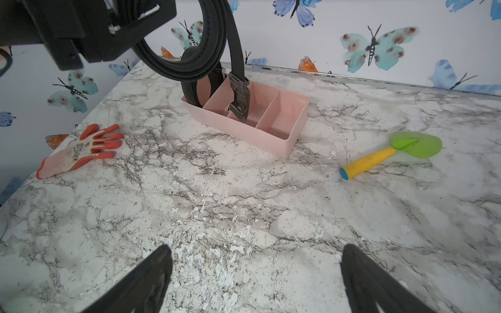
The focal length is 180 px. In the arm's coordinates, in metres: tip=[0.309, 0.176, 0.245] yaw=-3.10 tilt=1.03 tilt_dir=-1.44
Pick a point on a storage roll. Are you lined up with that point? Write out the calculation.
Storage roll: at (284, 127)
Spot straight below the gripper: (273, 267)
Offset right in the image ≈ 0.044 m
Offset up in the image ≈ 0.271 m
Image right, in the arm's axes = (cos(yaw), sin(yaw)) = (cos(-3.10), sin(-3.10)) = (-0.999, -0.042)
Image up, in the arm's axes = (-sin(yaw), cos(yaw)) = (0.042, -0.999)
Move = offset right * image right + offset up * image up = 0.044 * (-0.999, -0.042) + 0.271 * (0.042, -0.999) = (-0.033, -0.273) m
Goal = tip + move = (0.309, 0.176) + (-0.033, -0.273) = (0.276, -0.097) m
Length of the move = sqrt((-0.033)^2 + (-0.273)^2) = 0.275 m
Lined up (within 0.02 m)? 0.275 >= 0.02, so no
